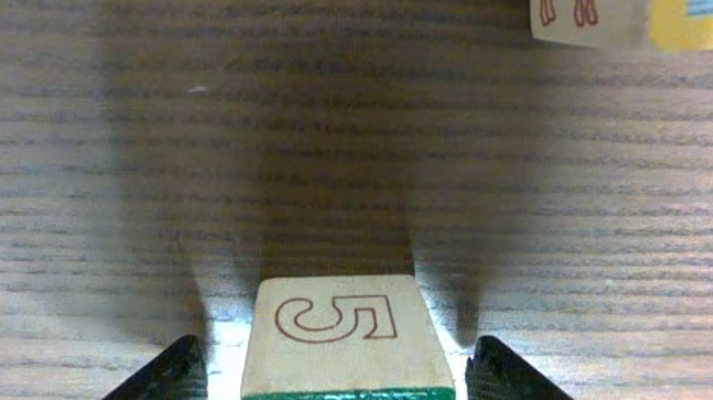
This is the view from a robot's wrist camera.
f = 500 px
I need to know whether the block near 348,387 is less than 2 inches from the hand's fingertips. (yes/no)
Yes
